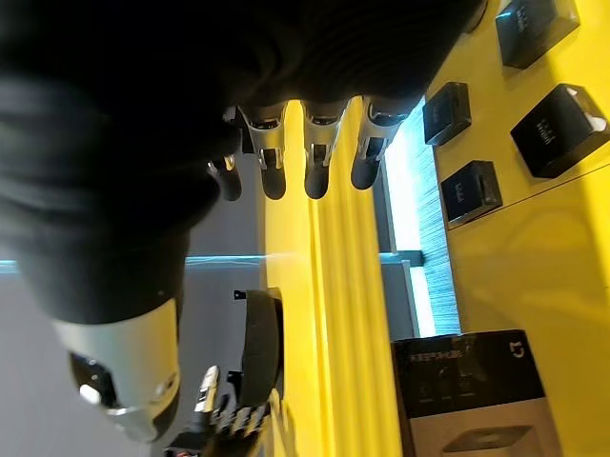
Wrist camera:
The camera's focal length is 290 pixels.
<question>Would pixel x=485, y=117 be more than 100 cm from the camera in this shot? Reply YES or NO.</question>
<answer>NO.</answer>
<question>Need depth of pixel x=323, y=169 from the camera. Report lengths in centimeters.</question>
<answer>14.8 cm.</answer>
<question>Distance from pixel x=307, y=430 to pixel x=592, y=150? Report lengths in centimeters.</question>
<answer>49.0 cm.</answer>
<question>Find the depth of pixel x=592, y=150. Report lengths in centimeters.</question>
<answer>37.3 cm.</answer>
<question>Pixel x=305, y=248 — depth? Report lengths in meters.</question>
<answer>0.227 m.</answer>
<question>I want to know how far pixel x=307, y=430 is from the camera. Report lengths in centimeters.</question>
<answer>21.2 cm.</answer>
